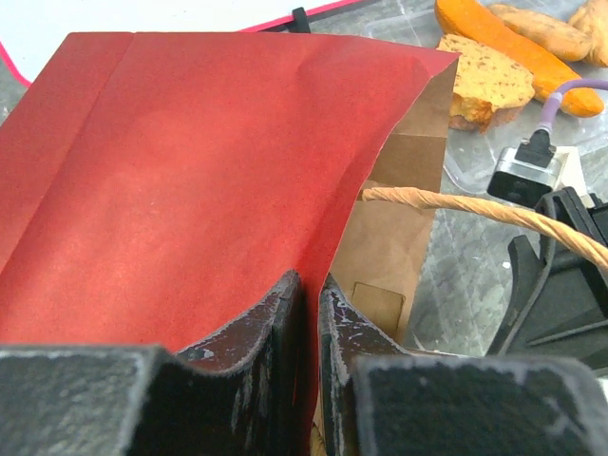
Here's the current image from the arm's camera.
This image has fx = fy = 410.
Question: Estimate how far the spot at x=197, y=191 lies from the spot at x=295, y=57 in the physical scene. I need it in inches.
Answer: Approximately 3.8 inches.

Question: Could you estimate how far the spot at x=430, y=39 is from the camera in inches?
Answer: Roughly 19.4 inches from the viewpoint.

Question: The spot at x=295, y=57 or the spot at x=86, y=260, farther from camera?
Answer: It's the spot at x=295, y=57.

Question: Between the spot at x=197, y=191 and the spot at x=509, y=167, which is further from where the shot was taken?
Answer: The spot at x=509, y=167, it's more distant.

